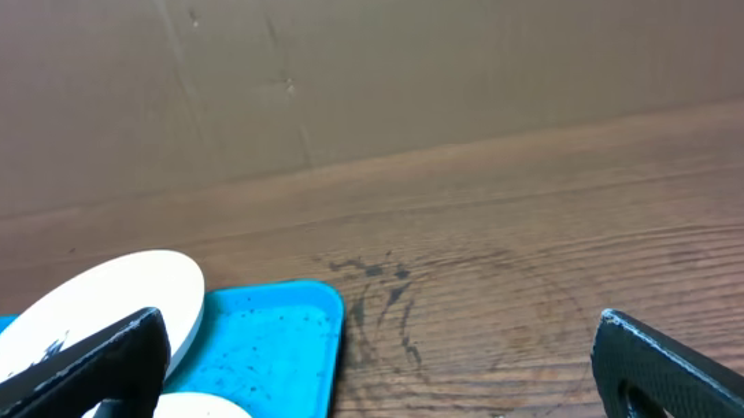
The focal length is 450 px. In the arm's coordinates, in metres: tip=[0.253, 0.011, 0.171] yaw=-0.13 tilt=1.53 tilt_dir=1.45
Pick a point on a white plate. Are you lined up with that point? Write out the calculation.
White plate: pixel (96, 309)
Spot straight below the gripper: below the picture
Gap right in the picture ≈ -0.304 m
Gap up in the picture ≈ 0.235 m
Picture right, in the arm's axes = (cos(yaw), sin(yaw)) = (cos(-0.13), sin(-0.13)) = (0.992, -0.130)
Picture up, in the arm's axes = (-sin(yaw), cos(yaw)) = (0.130, 0.992)
Move = gap right × picture right + gap up × picture up = -0.304 × (0.992, -0.130) + 0.235 × (0.130, 0.992) = (-0.271, 0.273) m
New position = tip + move = (0.253, 0.011) + (-0.271, 0.273) = (-0.018, 0.284) m
Distance to move = √((-0.271)² + 0.273²) = 0.385 m
Lined up (within 0.02 m)? 0.385 ≥ 0.02, so no
